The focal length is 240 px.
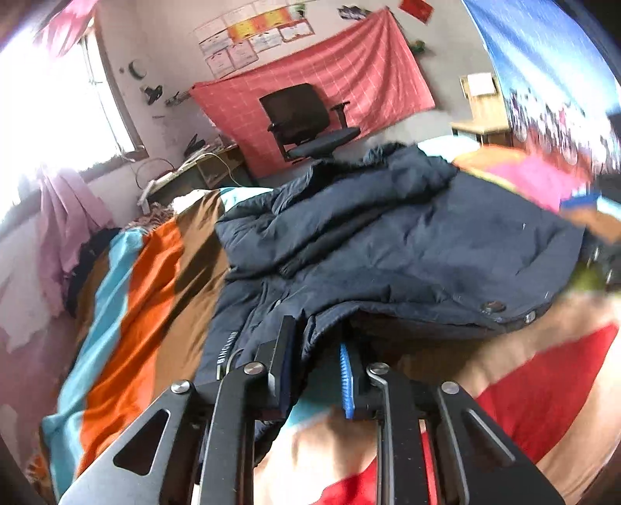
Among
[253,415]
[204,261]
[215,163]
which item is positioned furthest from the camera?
[215,163]

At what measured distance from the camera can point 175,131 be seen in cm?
144.1

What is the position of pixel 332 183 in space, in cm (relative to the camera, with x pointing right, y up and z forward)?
(4.0, 15.1, 44.4)

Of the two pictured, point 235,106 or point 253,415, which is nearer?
point 253,415

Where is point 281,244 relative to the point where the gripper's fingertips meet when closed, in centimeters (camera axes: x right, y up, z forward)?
(-4.4, 6.0, 22.0)

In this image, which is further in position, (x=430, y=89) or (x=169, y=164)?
(x=430, y=89)

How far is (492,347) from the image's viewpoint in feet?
0.45

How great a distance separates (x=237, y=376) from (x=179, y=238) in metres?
0.59

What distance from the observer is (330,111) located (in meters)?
1.63

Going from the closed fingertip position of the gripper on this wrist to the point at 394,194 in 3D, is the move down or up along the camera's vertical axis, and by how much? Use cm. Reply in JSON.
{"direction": "up", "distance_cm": 13.7}

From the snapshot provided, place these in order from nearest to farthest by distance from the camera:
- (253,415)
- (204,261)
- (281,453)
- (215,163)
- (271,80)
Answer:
(253,415)
(281,453)
(204,261)
(215,163)
(271,80)

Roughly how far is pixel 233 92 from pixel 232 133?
0.36 metres

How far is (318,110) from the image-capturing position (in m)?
1.57

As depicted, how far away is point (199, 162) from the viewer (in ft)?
3.03

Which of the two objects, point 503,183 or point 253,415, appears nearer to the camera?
point 253,415

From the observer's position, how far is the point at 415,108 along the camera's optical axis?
5.566ft

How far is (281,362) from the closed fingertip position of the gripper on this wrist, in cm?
4.9

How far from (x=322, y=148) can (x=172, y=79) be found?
5.182 feet

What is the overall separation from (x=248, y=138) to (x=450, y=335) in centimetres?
199.3

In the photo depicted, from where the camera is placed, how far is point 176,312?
0.40 metres

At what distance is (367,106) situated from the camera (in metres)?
1.67

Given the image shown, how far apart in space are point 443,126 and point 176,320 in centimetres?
249.9

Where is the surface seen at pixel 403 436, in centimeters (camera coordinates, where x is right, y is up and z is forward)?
(2.5, -4.7, 4.8)

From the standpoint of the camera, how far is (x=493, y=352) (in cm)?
13.3

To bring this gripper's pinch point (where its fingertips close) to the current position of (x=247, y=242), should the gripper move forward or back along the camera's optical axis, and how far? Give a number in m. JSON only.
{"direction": "forward", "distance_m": 0.239}

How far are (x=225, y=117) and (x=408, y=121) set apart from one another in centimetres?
158.7

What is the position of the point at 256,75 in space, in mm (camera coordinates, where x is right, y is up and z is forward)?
(-440, 1494, 1447)
